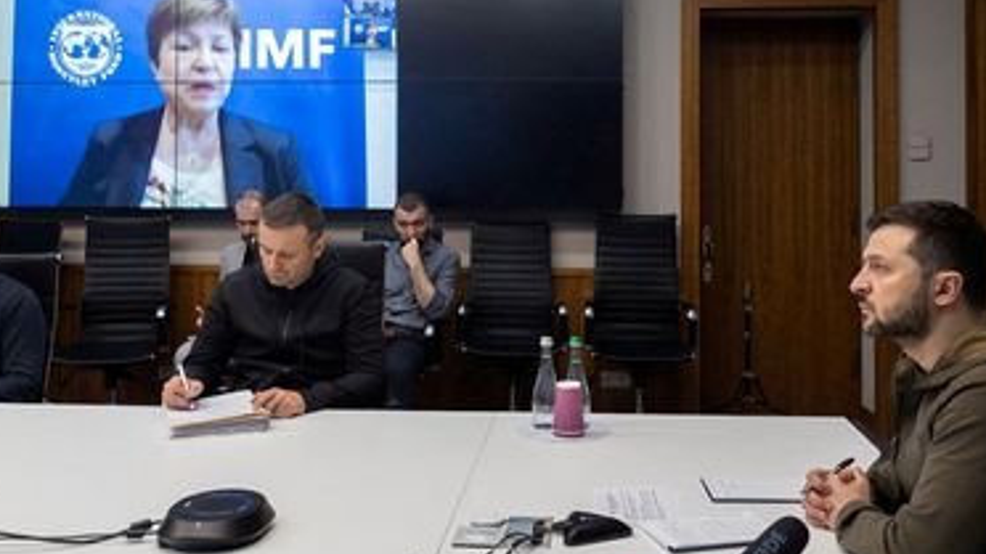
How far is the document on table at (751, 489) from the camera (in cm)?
181.9
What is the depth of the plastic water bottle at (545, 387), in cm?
245.1
